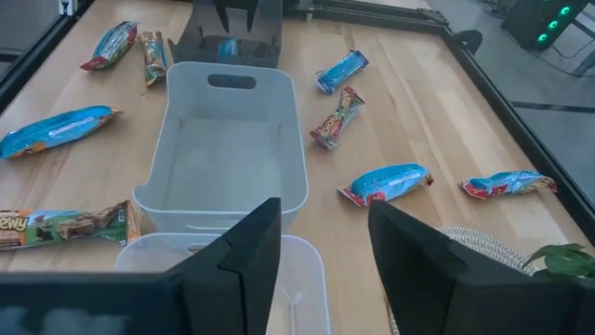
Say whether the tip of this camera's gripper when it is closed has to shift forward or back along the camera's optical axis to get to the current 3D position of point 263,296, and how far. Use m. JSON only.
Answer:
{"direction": "back", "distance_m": 0.030}

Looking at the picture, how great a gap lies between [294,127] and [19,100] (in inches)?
13.50

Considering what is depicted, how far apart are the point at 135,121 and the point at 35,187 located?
0.124 metres

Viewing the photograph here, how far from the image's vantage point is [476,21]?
323.1 cm

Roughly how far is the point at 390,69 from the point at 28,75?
1.836ft

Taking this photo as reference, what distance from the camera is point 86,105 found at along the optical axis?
0.378 meters

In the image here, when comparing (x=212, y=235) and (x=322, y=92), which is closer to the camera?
(x=212, y=235)

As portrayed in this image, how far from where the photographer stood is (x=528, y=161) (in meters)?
0.454

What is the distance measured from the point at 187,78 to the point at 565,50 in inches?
153.78

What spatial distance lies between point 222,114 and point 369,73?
28.4cm

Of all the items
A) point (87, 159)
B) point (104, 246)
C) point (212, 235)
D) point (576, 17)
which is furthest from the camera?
point (576, 17)

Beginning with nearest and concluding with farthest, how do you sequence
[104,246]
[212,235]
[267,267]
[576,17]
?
[267,267] → [212,235] → [104,246] → [576,17]

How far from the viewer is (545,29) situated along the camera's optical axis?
284.2cm

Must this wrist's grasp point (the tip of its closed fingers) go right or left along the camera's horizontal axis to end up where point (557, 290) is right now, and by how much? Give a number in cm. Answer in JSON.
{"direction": "right", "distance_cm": 2.3}

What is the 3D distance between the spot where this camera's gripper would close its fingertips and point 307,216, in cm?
22.3

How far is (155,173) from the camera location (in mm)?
276

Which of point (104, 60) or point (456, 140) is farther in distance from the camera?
point (456, 140)

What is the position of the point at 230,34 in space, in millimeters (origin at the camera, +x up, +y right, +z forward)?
(227, -117, 517)

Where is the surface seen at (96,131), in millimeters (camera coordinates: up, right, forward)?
(42, -239, 354)

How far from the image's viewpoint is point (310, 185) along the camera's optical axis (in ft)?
1.173

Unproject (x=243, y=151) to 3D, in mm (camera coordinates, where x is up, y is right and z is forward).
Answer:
(20, -68, 372)

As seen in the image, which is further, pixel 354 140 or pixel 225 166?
pixel 354 140

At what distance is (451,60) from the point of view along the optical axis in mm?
628

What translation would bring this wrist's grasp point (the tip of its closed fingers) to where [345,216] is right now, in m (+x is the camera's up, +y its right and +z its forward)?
(-0.036, 0.042, 0.228)

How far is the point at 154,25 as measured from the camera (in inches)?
20.70

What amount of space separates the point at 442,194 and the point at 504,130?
8.52 inches

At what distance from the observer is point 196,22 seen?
0.481m
